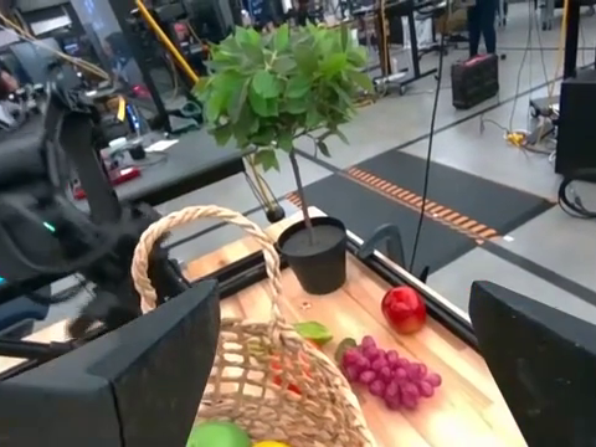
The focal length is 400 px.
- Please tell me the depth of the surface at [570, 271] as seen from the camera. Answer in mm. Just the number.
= 1728
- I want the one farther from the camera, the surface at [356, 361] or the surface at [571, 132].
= surface at [571, 132]
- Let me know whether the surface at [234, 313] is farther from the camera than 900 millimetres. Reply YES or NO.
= NO.
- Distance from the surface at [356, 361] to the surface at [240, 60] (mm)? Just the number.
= 397
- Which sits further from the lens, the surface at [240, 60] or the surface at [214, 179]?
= surface at [214, 179]
